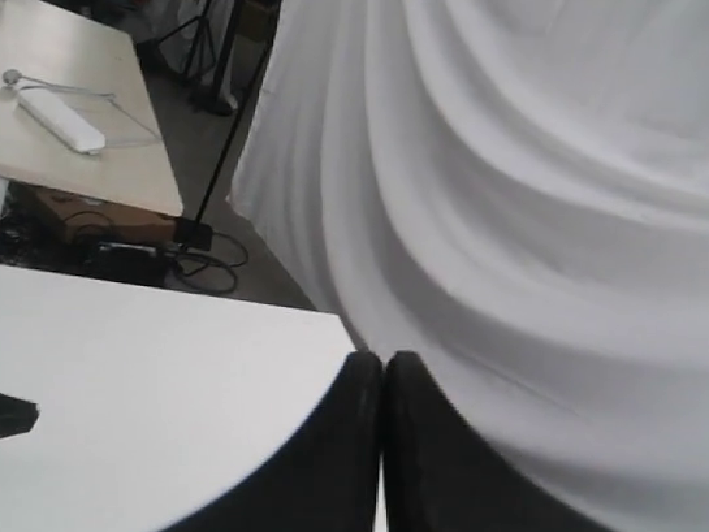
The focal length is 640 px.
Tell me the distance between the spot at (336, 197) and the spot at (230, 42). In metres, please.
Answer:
2.74 metres
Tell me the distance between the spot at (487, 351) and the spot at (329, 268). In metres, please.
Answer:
0.84 metres
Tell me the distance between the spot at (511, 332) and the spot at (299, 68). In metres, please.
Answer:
1.57 metres
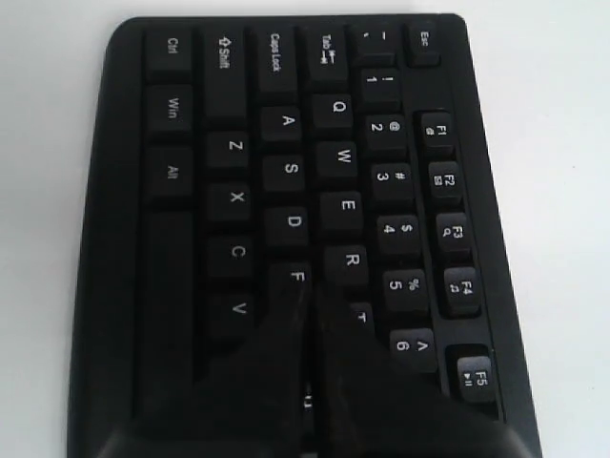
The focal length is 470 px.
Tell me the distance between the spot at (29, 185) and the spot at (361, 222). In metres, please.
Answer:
0.12 metres
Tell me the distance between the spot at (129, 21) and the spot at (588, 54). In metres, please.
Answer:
0.20 metres
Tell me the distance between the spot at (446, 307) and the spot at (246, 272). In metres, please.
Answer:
0.07 metres
